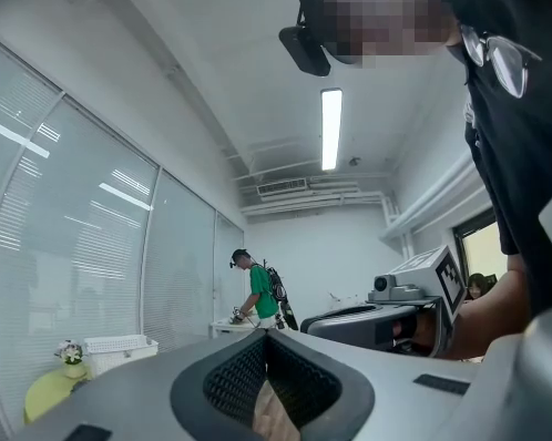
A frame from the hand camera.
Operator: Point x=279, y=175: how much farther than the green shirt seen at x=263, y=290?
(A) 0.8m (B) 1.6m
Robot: B
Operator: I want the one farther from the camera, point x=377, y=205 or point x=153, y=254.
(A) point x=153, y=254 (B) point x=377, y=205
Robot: B
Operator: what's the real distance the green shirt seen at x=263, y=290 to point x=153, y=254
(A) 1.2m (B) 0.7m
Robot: A
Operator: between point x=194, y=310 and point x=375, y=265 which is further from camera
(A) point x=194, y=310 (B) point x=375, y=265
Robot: B
